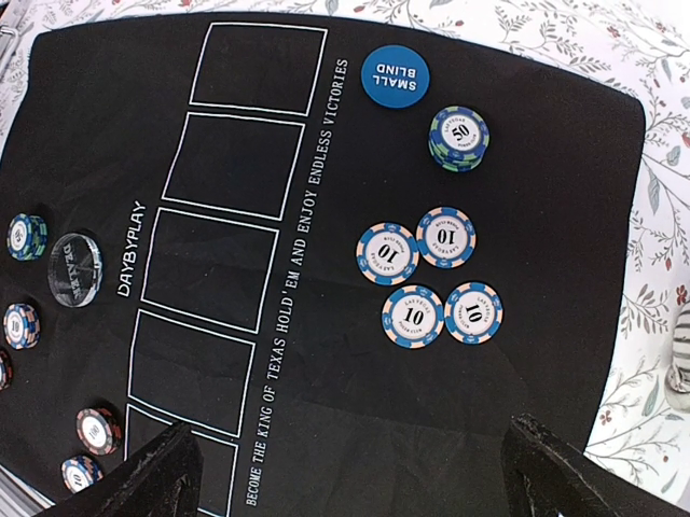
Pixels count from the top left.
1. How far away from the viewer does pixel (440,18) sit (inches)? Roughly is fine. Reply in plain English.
Pixel (440,18) has a depth from the camera of 10 inches.
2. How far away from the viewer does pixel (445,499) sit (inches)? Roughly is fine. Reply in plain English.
Pixel (445,499) has a depth from the camera of 8 inches.
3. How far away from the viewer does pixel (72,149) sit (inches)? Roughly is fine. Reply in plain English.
Pixel (72,149) has a depth from the camera of 10 inches.
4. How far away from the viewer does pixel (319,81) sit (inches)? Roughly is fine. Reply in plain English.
Pixel (319,81) has a depth from the camera of 10 inches.
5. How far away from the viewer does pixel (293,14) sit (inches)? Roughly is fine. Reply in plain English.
Pixel (293,14) has a depth from the camera of 9 inches.
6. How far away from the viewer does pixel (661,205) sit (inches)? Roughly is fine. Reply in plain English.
Pixel (661,205) has a depth from the camera of 9 inches.
